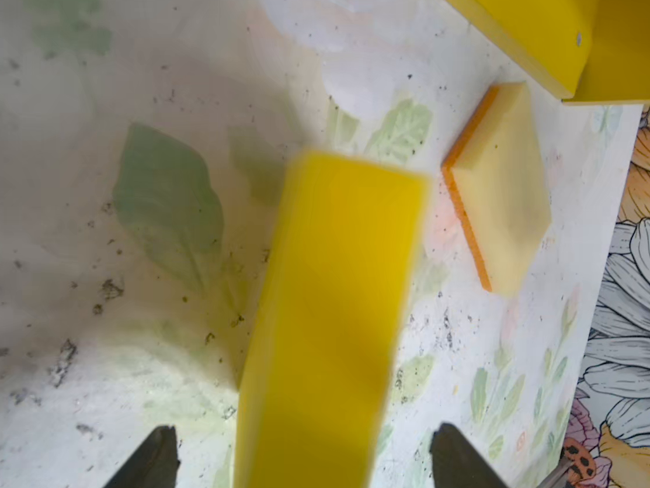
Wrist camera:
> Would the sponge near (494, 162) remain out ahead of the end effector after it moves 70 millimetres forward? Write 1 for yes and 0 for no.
1
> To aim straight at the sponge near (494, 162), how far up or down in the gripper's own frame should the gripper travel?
Up by 19 millimetres.
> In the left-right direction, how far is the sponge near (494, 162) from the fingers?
Right by 107 millimetres.
